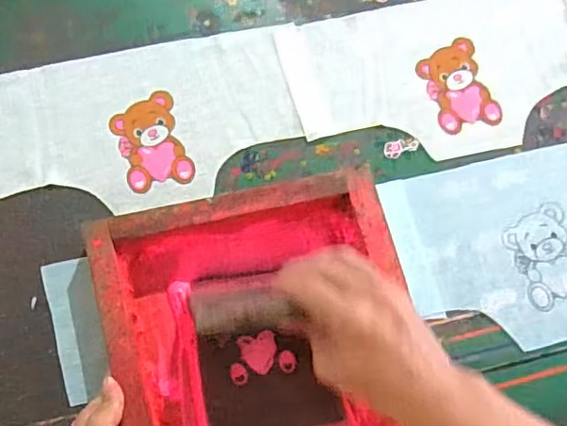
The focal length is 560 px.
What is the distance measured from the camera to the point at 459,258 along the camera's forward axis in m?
0.530

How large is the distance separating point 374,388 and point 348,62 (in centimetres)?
30.8

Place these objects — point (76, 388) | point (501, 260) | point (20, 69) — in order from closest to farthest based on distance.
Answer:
point (76, 388) < point (20, 69) < point (501, 260)

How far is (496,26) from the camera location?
589 millimetres

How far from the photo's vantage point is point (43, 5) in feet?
1.664

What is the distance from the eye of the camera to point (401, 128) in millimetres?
548

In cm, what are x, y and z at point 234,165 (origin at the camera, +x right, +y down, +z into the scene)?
(-4.8, -4.1, 50.5)

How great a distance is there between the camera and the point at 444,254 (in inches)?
20.76

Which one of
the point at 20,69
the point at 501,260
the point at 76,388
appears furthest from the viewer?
the point at 501,260

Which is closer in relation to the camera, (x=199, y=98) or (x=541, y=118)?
(x=199, y=98)

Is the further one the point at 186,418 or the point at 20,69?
the point at 20,69

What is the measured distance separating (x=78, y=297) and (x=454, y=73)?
0.401 meters

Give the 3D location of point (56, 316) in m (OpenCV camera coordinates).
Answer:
(-0.192, 0.087, 0.439)

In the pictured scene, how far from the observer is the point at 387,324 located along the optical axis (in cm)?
37.5

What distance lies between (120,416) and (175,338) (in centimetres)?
9.1

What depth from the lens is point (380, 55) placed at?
1.851 feet

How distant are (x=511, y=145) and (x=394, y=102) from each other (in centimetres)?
11.2

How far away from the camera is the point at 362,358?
0.378 metres

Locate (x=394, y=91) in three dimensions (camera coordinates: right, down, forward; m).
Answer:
(0.095, -0.110, 0.557)

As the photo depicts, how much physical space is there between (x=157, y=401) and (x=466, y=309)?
276mm

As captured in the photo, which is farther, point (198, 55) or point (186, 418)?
point (198, 55)

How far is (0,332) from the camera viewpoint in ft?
1.402

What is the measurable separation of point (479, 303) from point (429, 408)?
6.66 inches
